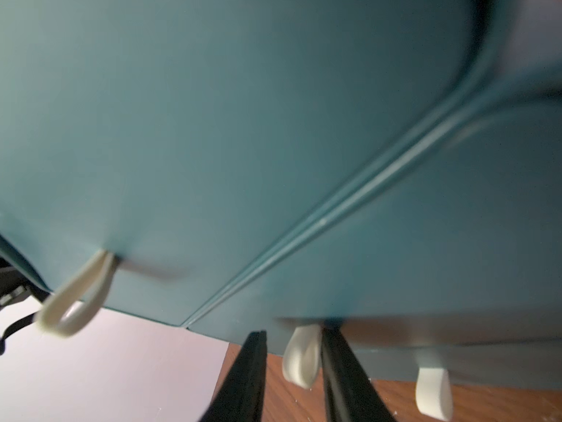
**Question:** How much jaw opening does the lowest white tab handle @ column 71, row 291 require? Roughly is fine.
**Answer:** 0.01 m

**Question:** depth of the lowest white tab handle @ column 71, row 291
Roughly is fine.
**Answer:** 0.06 m

